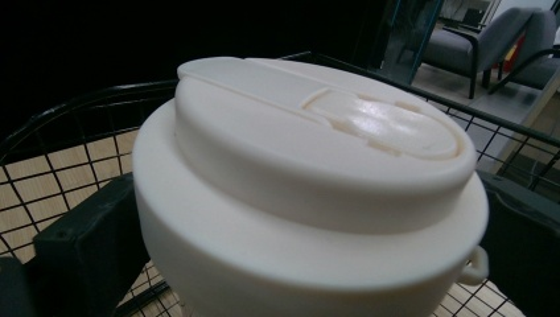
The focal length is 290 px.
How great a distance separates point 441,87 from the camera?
8.845 ft

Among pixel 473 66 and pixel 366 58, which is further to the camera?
pixel 473 66

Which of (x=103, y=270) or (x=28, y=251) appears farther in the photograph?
(x=28, y=251)

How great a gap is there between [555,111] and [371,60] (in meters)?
0.68

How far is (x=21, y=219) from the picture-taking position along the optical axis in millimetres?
254

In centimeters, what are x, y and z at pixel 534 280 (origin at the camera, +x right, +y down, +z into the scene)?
(5.7, 2.7, 6.3)

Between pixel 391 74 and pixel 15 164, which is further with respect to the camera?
pixel 391 74

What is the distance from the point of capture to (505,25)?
2429 mm

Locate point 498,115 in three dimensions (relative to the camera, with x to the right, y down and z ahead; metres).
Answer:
(1.785, -0.347, 2.320)

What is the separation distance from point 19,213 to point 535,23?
347.7 centimetres

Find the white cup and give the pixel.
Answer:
(317,165)

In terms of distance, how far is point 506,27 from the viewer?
243.2 centimetres

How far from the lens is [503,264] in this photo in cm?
6.9

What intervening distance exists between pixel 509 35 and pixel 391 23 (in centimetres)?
209.7

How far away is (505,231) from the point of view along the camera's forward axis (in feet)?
0.22

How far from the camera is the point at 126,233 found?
0.07m

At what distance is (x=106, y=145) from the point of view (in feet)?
1.17

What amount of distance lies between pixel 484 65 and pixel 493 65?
218 millimetres
